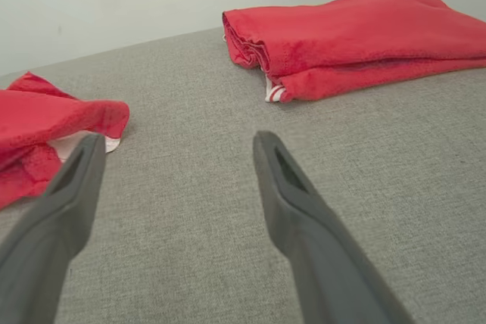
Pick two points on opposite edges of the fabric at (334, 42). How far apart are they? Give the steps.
Real size ≈ 20.5 cm
Endpoints: (234, 61), (473, 18)
Apparent size = √((473 - 234)² + (61 - 18)²) = 243 px
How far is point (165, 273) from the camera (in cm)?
18.5
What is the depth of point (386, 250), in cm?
17.6
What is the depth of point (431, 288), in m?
0.159
